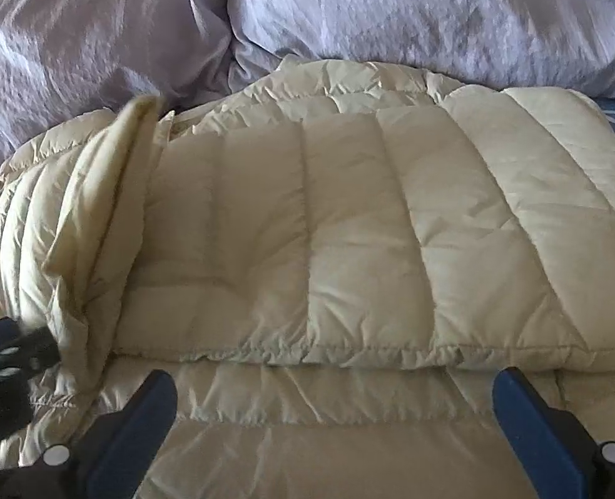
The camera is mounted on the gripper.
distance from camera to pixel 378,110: 235 mm.
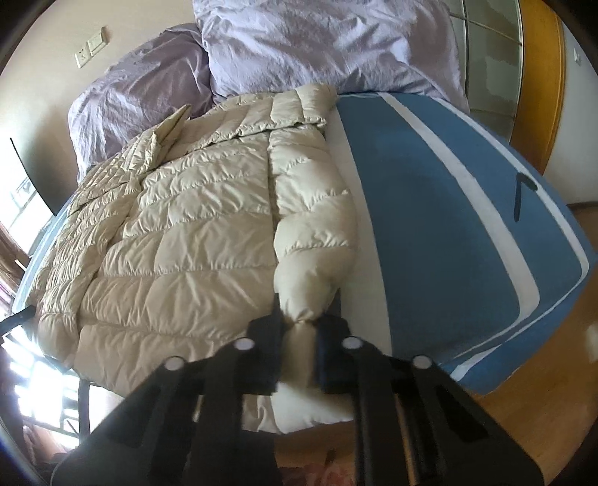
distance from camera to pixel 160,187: 222 mm.
